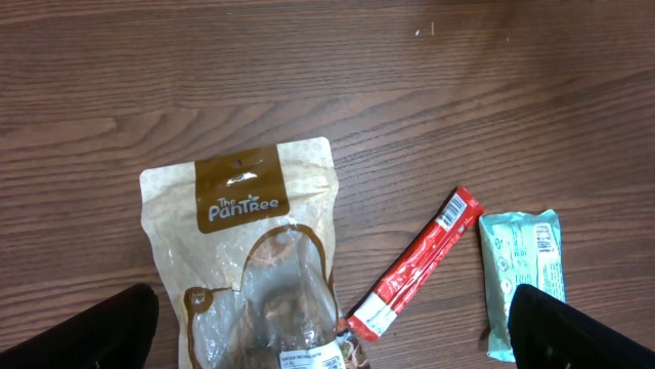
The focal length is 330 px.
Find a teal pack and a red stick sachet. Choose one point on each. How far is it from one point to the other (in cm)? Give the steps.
Teal pack: at (522, 236), depth ≈ 29.6 cm
Red stick sachet: at (396, 287), depth ≈ 28.6 cm
Difference in the image plane ≈ 12.3 cm
Depth difference = 29.6 - 28.6 = 1.0 cm
Distance = sqrt(difference in the image plane^2 + depth difference^2) = sqrt(12.3^2 + 1.0^2) = 12.3 cm
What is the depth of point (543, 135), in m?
0.329
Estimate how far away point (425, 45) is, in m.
0.317
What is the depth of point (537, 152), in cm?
32.7
